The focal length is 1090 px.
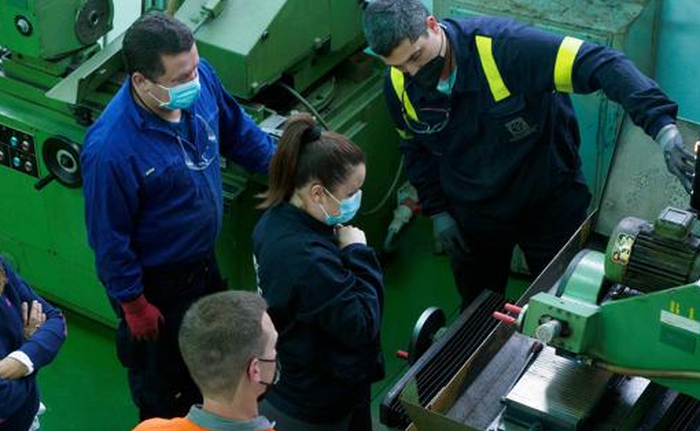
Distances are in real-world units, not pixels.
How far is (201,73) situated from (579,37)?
47.6 inches

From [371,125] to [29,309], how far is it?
60.2 inches

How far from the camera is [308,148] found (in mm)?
2360

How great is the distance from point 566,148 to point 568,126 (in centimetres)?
6

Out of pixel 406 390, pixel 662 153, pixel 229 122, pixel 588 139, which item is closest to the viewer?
pixel 406 390

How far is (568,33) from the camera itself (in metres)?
3.37

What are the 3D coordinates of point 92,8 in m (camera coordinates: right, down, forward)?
(-0.79, -0.63, 3.33)

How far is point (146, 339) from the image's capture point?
9.63 ft

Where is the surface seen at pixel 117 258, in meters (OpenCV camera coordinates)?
(-0.58, 0.11, 2.72)

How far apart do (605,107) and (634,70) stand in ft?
2.83

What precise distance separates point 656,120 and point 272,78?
4.10 ft

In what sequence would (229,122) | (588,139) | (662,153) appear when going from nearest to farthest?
(662,153), (229,122), (588,139)

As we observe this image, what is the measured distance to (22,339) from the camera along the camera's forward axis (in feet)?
7.89

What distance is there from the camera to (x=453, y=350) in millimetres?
2476

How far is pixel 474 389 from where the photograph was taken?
231 centimetres

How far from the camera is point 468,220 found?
120 inches

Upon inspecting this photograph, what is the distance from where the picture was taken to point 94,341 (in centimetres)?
372

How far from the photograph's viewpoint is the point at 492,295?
268cm

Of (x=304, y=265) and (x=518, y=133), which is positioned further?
(x=518, y=133)

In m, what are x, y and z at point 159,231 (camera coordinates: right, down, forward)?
(-0.49, 0.04, 2.78)

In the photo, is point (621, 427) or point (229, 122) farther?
point (229, 122)

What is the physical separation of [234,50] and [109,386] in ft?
3.93

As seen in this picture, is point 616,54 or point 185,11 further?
point 185,11
